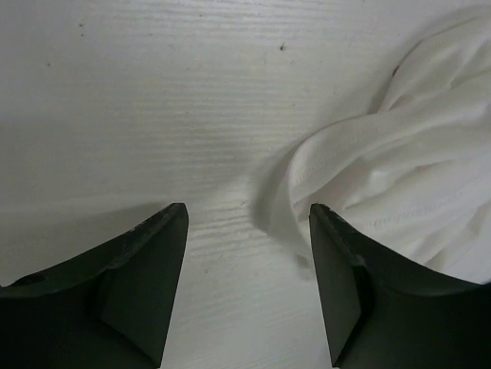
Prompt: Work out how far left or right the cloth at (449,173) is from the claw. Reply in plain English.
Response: Maybe 12.6 centimetres to the right.

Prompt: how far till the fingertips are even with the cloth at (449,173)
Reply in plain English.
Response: Around 6.5 centimetres forward.

